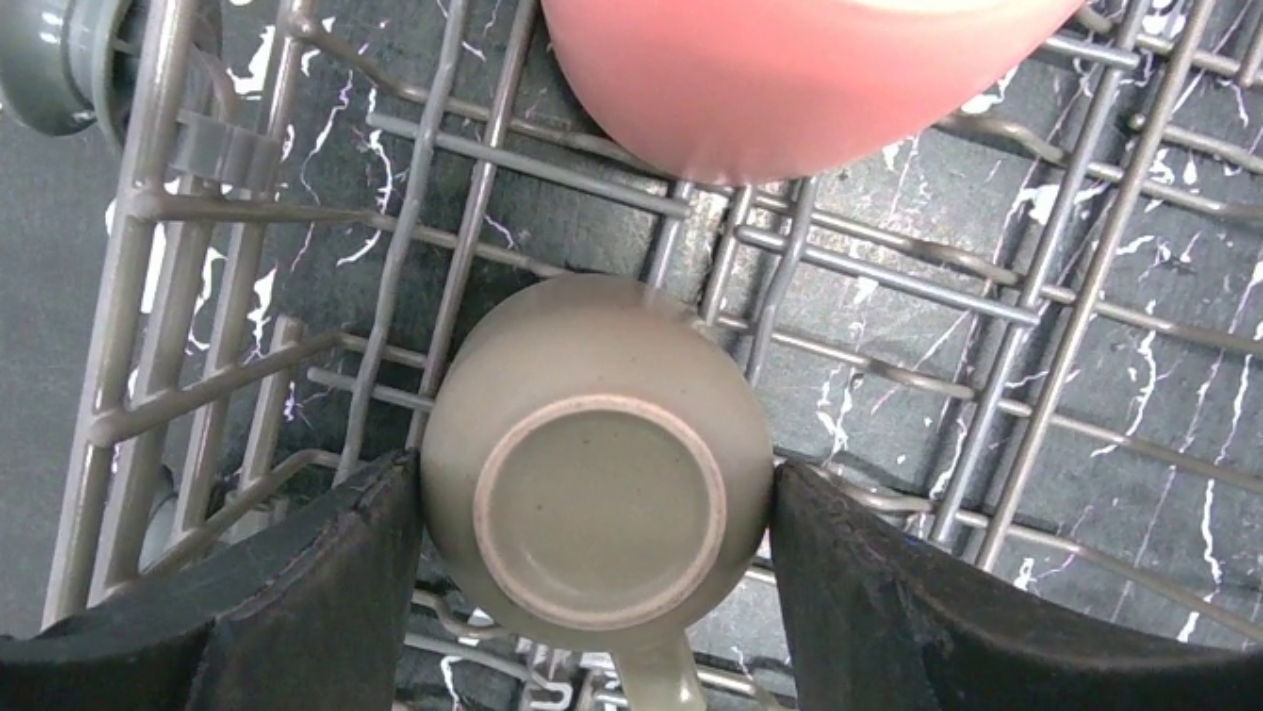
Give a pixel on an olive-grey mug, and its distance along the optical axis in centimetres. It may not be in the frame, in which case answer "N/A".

x=596, y=506, 12.7 centimeters

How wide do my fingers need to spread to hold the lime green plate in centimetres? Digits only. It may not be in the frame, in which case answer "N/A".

N/A

